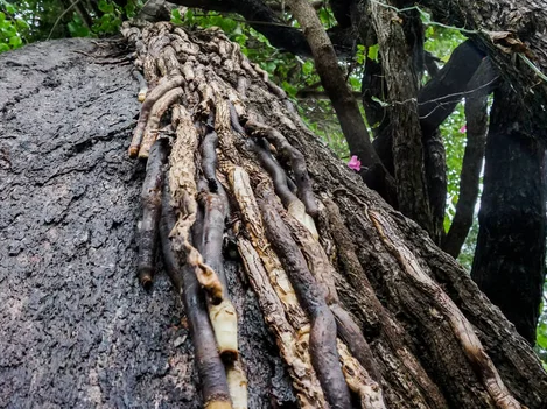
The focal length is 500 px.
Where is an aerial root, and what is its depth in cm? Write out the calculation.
Pixel: (216, 261)
Edges: (207, 135), (237, 406)
Span in the image = √((237 - 207)² + (406 - 135)²) = 273 px
True span ≈ 45.0 cm
Distance = focal length × true span / span in the image = 500 × 45.0 / 273 = 82.4 cm
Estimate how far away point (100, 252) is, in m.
0.954
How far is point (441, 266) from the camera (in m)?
1.136
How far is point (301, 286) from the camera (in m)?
0.852
